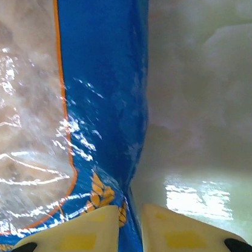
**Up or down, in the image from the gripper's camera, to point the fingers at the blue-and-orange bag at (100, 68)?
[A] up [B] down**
[A] up

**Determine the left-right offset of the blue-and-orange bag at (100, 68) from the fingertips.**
1.5 centimetres to the left

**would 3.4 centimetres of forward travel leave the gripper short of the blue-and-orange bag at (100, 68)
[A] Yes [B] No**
[A] Yes

